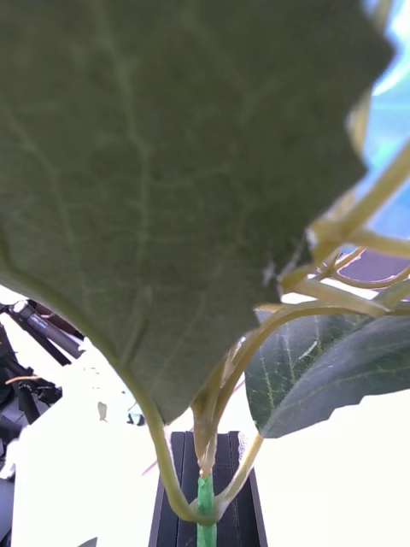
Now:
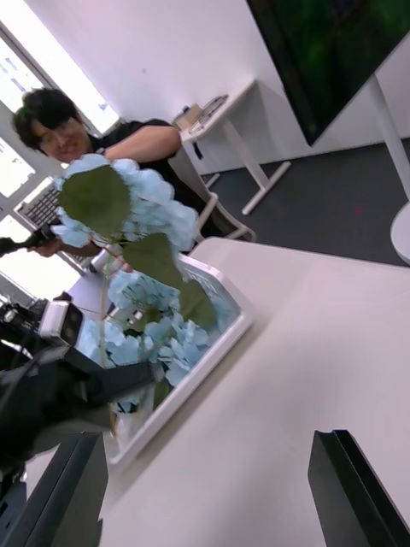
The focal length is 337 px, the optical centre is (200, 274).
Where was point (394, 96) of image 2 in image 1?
out of view
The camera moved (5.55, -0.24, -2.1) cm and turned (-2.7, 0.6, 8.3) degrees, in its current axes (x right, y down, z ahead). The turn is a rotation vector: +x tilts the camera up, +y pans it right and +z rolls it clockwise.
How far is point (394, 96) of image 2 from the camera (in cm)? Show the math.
Same point in image 1: out of view, so can't triangulate
Depth ≈ 164.9 cm
